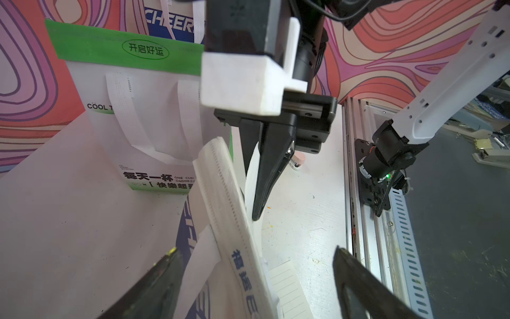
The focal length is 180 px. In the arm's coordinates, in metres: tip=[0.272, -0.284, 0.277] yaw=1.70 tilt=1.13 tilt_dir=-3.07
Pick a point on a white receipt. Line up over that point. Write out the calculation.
White receipt: pixel (285, 282)
Going straight down, the gripper lands at: (250, 267)
Gap right in the image ≈ 0.089 m
Gap up in the image ≈ 0.010 m (as if seen from straight overhead; perspective puts the point's pixel below the landing spot)
Image right, in the arm's axes = (cos(yaw), sin(yaw)) = (cos(1.70), sin(1.70)) = (-0.129, 0.992)
Image up, in the arm's axes = (-sin(yaw), cos(yaw)) = (-0.992, -0.129)
Move = gap right × image right + gap up × image up = 0.089 × (-0.129, 0.992) + 0.010 × (-0.992, -0.129) = (-0.021, 0.087) m
New position = tip + move = (0.272, -0.284) + (-0.021, 0.087) = (0.251, -0.197) m
Length of the move = √((-0.021)² + 0.087²) = 0.089 m
Already lined up (within 0.02 m)? 0.089 ≥ 0.02, so no
